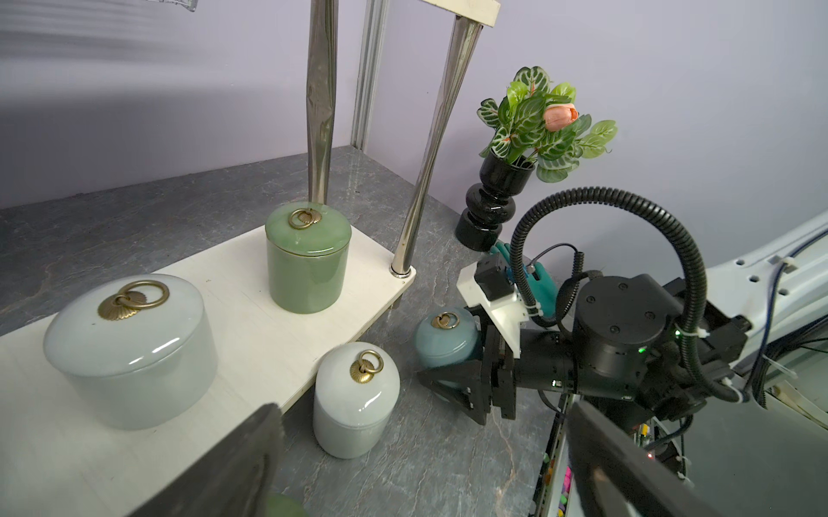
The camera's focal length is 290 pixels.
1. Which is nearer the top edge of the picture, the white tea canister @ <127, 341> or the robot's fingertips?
The white tea canister @ <127, 341> is closer to the top edge than the robot's fingertips.
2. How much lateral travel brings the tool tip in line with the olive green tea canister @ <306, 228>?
Roughly 10.4 centimeters left.
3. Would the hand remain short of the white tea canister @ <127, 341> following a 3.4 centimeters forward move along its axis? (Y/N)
Y
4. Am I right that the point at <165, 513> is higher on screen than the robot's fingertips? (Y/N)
N.
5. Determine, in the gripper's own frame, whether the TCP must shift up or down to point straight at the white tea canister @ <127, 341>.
Move down.
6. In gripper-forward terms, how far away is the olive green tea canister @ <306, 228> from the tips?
19.2 centimeters.
